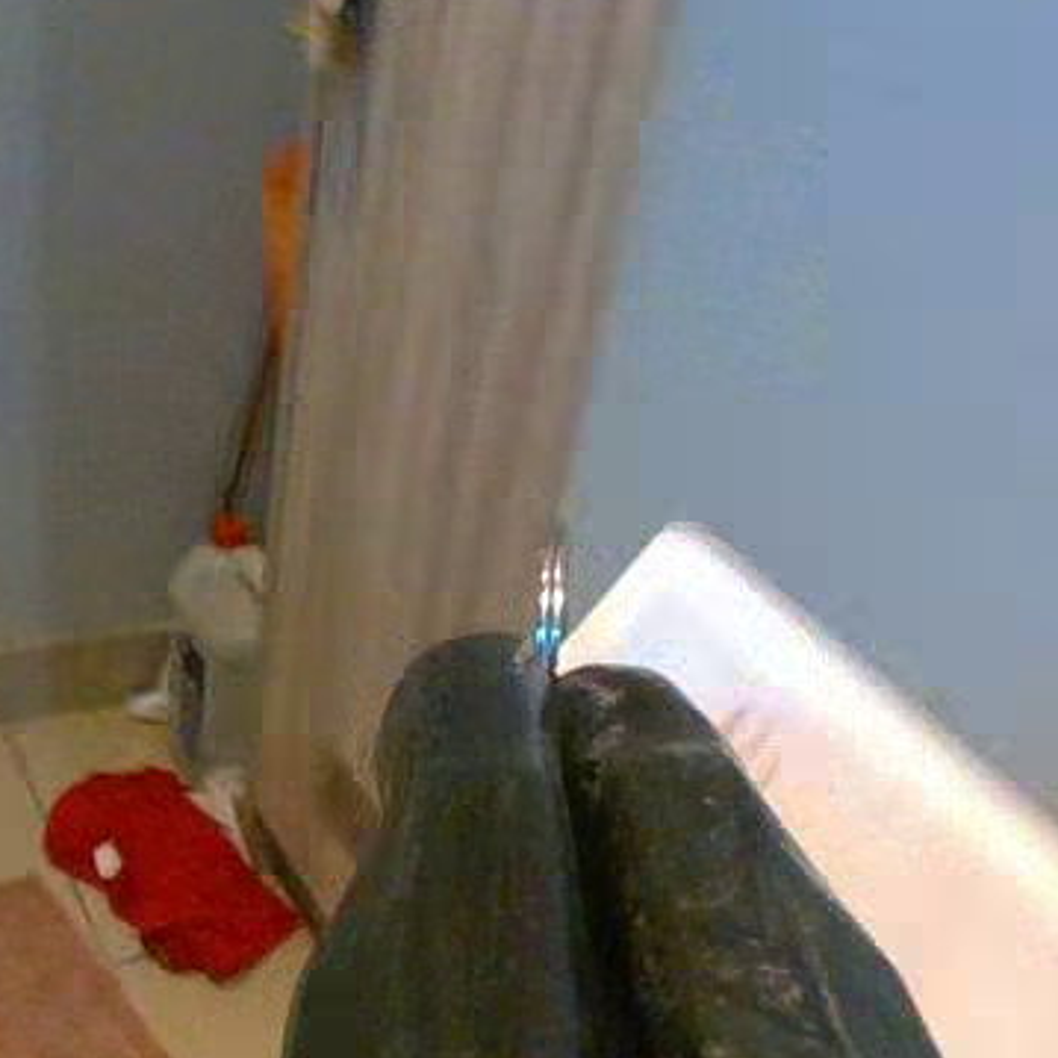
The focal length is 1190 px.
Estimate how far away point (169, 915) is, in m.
1.024
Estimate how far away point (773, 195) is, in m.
0.320
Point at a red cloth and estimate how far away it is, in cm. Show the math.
Position in the image: (187, 888)
Opposite edges: (121, 919), (217, 823)
Apparent size = √((217 - 121)² + (919 - 823)²) = 136 px
Physical size ≈ 12.0 cm
Depth = focal length × physical size / apparent size = 1190 × 12.0 / 136 = 105.0 cm
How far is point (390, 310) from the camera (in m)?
0.801
